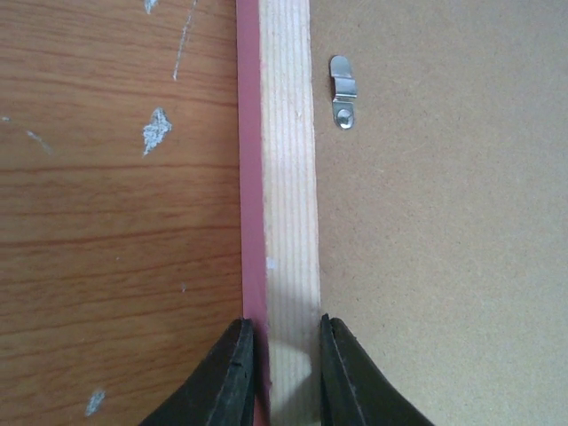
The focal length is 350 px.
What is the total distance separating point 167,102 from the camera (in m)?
0.10

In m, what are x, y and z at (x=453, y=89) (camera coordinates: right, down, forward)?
(0.071, -0.052, 0.143)

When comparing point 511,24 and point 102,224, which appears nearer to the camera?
point 102,224

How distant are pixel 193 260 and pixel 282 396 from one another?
0.137 ft

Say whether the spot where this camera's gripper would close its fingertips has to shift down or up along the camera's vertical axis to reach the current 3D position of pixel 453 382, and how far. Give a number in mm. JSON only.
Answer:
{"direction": "down", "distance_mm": 29}

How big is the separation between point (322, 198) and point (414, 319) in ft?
0.19

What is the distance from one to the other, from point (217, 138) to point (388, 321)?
84 millimetres

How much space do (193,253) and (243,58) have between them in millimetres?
58

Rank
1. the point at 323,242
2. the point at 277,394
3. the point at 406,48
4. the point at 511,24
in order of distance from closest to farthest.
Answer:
1. the point at 277,394
2. the point at 323,242
3. the point at 406,48
4. the point at 511,24

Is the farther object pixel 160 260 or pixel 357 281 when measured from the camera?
pixel 357 281

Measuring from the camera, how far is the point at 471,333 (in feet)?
0.45

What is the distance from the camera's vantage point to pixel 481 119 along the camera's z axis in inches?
5.83

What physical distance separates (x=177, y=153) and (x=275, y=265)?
0.140ft

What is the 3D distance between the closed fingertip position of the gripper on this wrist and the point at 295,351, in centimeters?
1.1

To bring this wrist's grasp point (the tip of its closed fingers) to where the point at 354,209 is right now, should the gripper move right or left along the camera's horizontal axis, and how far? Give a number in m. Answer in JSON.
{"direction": "right", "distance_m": 0.024}

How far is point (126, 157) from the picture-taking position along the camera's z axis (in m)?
0.09

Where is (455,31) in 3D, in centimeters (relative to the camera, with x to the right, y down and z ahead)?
(7.4, -7.8, 14.6)

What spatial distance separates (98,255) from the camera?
0.09 m

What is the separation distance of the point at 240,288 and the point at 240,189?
29mm

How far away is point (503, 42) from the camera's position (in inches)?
6.24

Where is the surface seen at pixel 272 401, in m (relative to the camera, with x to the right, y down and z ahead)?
(-0.002, 0.043, 0.080)

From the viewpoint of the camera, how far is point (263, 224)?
3.37 inches

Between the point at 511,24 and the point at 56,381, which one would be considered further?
the point at 511,24

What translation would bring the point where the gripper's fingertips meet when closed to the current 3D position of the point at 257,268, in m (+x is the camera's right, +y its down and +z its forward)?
(-0.007, -0.021, -0.006)

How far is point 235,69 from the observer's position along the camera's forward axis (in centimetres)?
10.7

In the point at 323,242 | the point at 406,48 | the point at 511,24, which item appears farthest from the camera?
the point at 511,24

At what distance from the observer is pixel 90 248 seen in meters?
0.09
